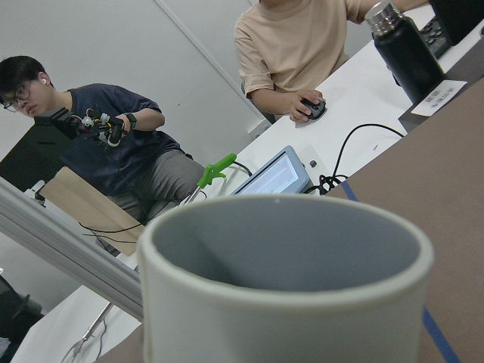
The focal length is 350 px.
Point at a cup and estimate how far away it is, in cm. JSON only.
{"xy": [271, 277], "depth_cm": 14.8}
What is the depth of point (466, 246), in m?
0.342
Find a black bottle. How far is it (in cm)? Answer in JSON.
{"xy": [401, 44], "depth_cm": 58.4}
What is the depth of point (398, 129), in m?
0.712
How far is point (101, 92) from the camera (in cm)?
155.7
